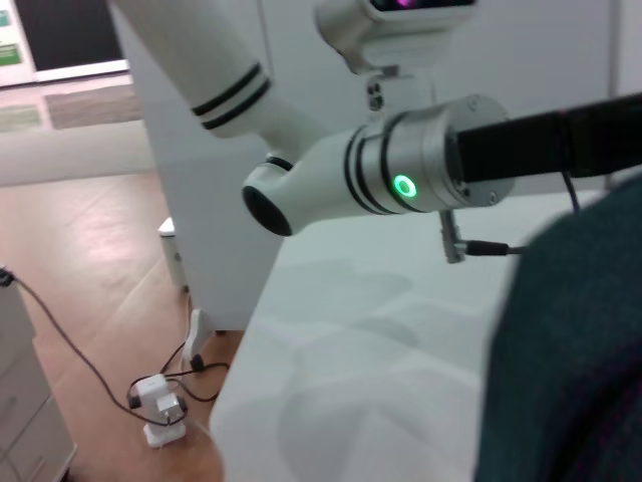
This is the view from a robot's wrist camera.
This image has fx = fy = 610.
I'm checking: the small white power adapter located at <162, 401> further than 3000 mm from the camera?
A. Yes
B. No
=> B
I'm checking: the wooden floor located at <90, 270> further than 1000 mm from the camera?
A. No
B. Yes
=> B
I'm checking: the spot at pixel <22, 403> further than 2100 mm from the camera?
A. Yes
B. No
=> B
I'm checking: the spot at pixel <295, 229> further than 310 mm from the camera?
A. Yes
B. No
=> A
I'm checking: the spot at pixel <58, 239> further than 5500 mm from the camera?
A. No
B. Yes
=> A
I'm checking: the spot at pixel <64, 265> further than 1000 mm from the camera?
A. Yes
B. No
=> A
